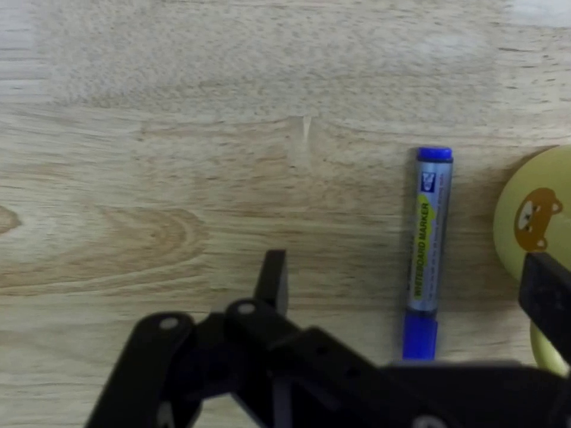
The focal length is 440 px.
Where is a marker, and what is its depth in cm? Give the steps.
Pixel: (432, 156)
Edge pixels: (412, 252), (443, 254)
Apparent size = sqrt((443 - 412)^2 + (254 - 252)^2) = 31 px
Physical size ≈ 1.6 cm
Depth = focal length * physical size / apparent size = 440 * 1.6 / 31 = 22.7 cm
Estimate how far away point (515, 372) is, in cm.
9.5
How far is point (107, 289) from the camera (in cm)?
24.1
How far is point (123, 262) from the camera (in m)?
0.238
